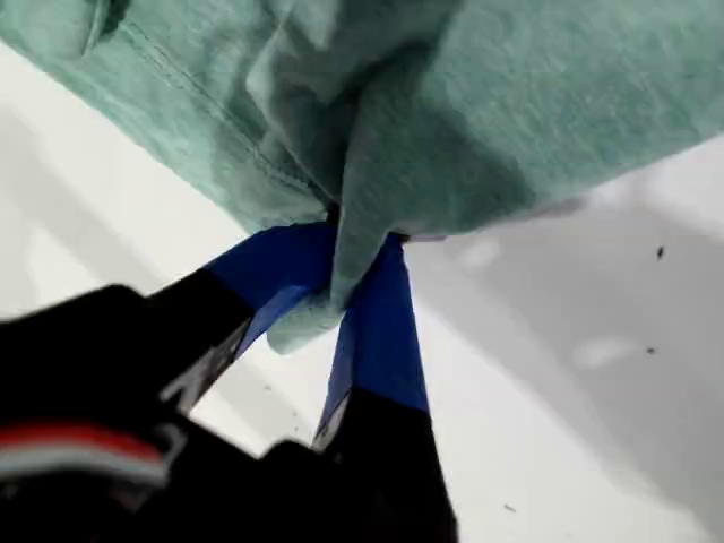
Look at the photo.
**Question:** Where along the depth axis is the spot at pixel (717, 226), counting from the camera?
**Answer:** about 10.7 cm

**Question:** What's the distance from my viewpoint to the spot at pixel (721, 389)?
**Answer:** about 12.9 cm

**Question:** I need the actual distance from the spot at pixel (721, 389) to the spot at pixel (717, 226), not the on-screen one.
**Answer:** about 4.4 cm

